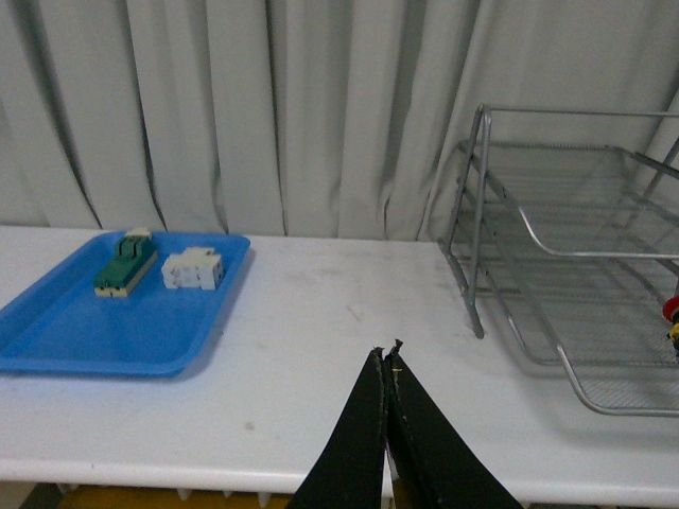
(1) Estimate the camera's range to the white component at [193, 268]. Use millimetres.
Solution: 604
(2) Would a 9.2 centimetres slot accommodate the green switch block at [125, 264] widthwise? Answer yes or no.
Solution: Yes
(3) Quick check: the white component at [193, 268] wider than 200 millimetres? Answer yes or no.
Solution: No
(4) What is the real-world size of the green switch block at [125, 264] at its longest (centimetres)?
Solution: 12.1
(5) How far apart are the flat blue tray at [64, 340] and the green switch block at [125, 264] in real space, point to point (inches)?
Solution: 5.5
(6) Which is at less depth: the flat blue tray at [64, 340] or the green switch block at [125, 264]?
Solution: flat blue tray
